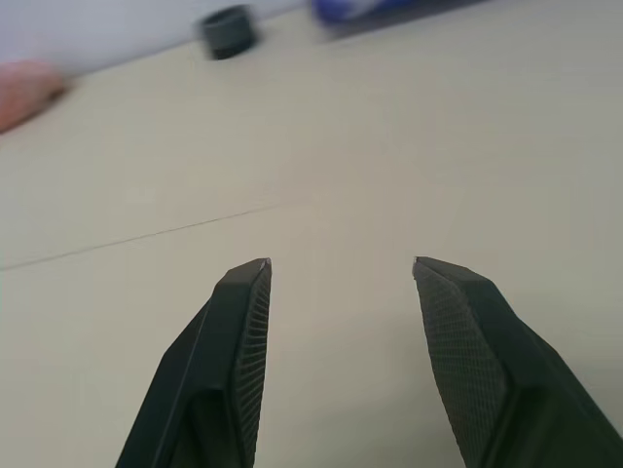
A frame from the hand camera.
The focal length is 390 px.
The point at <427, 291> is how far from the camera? roughly 3.6in
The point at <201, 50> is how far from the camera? roughly 17.4in
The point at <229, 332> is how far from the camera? roughly 2.6in
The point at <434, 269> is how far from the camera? roughly 3.4in
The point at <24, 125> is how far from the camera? roughly 18.2in
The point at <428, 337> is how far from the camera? roughly 3.5in
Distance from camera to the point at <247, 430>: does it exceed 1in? yep
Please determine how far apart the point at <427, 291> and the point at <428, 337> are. roughly 0.4in
